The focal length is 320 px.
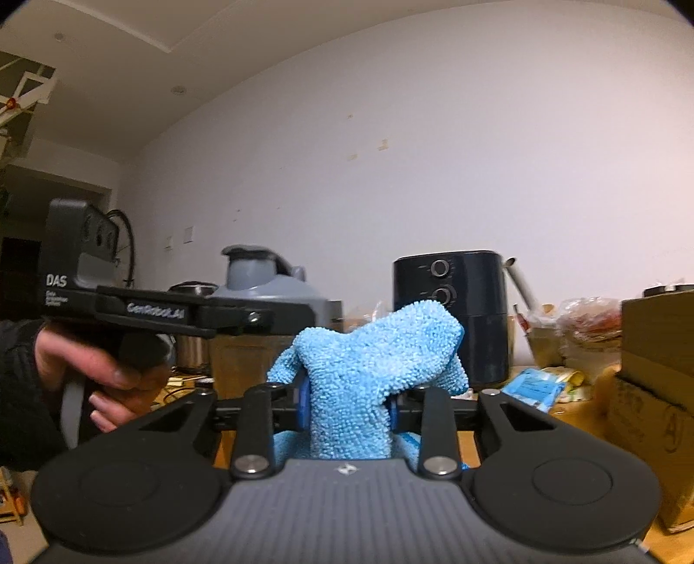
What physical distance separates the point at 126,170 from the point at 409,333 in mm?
3252

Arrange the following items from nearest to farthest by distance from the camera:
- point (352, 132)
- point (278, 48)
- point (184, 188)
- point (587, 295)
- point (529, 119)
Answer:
point (587, 295) → point (529, 119) → point (352, 132) → point (278, 48) → point (184, 188)

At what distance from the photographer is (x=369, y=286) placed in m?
1.209

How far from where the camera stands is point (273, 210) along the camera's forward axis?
56.94 inches

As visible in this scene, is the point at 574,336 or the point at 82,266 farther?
the point at 574,336

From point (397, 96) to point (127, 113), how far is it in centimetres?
203.4

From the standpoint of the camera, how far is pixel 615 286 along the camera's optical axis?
798 millimetres

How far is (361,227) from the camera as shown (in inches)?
48.83

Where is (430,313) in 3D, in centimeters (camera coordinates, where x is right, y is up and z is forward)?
(3.5, -0.8, 12.7)

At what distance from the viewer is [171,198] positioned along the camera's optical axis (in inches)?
73.91

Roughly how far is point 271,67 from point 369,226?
50.78 inches

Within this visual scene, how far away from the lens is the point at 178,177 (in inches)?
73.42

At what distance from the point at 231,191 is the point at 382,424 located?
67.62 inches

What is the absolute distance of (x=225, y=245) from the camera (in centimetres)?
157.6

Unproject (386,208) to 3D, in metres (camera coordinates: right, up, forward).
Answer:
(0.163, 0.322, 1.196)

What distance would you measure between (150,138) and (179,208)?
1006 millimetres

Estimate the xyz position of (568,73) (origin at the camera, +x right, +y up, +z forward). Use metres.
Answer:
(0.935, 0.911, 0.846)

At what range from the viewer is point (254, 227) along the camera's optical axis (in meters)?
1.493

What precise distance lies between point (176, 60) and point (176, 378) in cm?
188.2

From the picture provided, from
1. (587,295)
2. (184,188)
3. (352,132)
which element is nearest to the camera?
(587,295)

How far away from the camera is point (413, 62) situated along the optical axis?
1.171 metres

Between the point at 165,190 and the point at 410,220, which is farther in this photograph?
the point at 165,190
